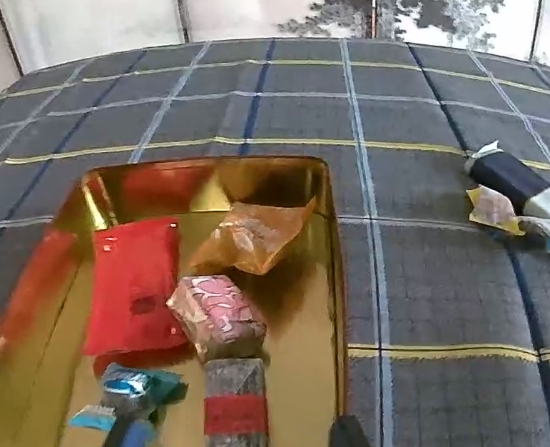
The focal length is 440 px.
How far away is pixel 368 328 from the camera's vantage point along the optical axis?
0.801 ft

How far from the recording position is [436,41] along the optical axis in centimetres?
106.4

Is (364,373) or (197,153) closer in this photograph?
(364,373)

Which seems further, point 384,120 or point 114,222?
point 384,120

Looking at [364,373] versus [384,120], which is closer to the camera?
[364,373]

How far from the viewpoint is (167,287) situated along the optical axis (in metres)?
0.255

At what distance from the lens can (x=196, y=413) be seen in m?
0.210

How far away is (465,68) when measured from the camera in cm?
56.9

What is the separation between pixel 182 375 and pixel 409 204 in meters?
0.210

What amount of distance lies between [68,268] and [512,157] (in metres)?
0.376

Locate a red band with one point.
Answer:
(237, 423)

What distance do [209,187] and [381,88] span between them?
0.289m

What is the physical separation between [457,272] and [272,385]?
14.5cm

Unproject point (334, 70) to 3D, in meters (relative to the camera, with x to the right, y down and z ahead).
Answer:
(0.079, -0.200, 0.542)

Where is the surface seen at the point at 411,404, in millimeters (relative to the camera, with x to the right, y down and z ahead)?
(72, 90, 206)

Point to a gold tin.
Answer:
[332,287]

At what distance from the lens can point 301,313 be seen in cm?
25.5

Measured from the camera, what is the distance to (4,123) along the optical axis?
0.530 m

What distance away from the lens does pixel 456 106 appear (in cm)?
46.6
